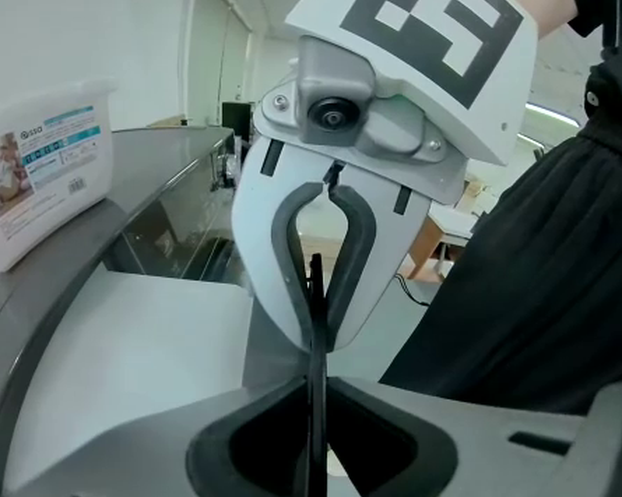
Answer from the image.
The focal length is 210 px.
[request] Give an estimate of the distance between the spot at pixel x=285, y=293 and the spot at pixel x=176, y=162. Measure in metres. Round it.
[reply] 0.23 metres
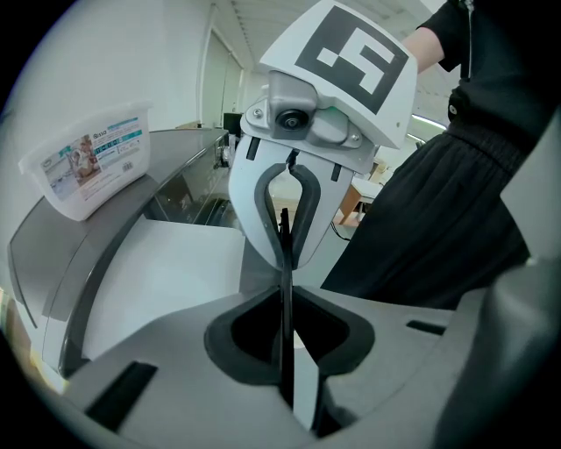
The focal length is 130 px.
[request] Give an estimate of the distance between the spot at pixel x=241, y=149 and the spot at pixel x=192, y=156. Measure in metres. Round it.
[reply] 0.18 metres
